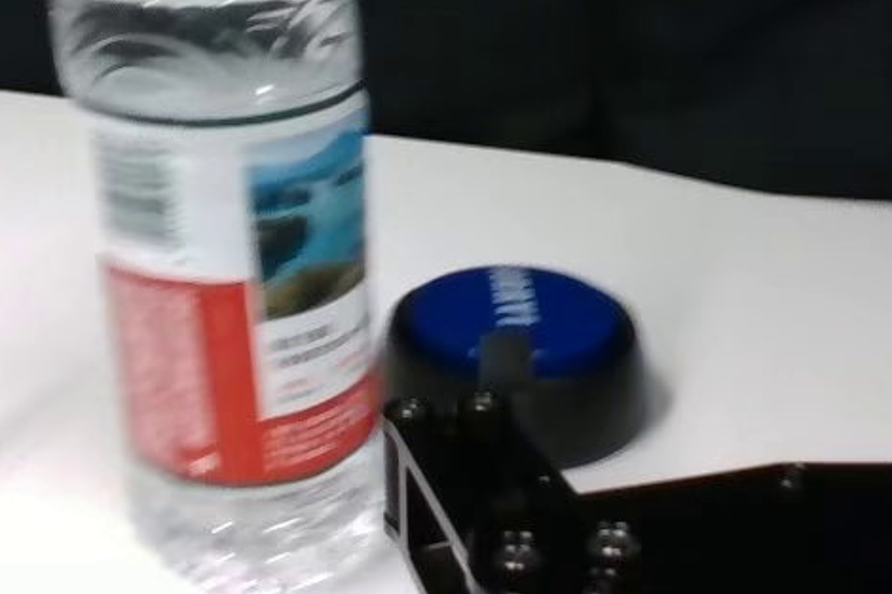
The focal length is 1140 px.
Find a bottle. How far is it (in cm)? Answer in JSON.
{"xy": [204, 12], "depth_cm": 22.4}
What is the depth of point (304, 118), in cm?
23.8
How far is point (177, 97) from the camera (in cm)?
22.9
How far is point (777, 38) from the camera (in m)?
0.527
